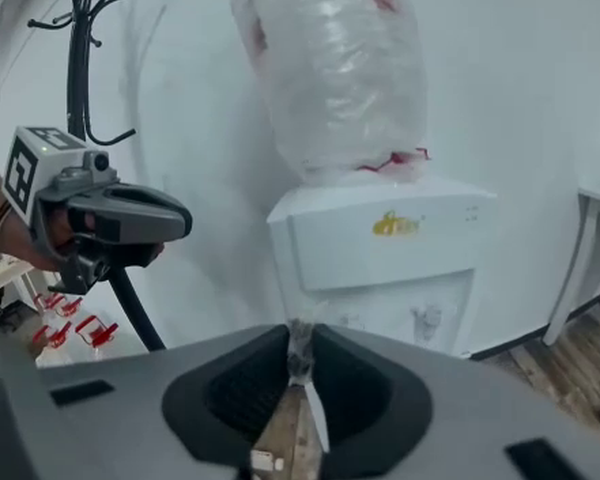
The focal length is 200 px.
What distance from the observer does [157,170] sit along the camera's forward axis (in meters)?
0.53

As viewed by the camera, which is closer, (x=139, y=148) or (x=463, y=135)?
(x=463, y=135)

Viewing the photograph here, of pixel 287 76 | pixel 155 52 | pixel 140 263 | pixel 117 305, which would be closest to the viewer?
pixel 140 263

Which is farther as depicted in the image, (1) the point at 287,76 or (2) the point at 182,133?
(2) the point at 182,133

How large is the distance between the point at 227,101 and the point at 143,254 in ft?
1.47

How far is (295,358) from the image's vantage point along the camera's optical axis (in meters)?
0.11

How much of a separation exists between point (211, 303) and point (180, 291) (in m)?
0.13

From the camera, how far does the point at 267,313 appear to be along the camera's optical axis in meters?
0.69

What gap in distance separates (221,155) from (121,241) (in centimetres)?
42.9

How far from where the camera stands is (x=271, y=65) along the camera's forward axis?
0.23 meters

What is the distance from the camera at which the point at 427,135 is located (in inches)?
16.62

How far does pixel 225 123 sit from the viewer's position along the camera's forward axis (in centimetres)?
46.1

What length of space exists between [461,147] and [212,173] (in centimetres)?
67.1

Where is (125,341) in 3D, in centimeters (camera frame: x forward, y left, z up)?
(87.9, 95.4, -58.3)

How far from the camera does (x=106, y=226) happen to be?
12.7 cm

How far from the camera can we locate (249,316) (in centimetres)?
70.0

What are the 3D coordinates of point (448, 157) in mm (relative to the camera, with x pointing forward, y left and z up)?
(436, -383, 207)

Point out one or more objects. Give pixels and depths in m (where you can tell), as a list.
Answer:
- thin sachet [301, 361]: 0.108 m
- water dispenser [382, 244]
- coat stand [78, 15]
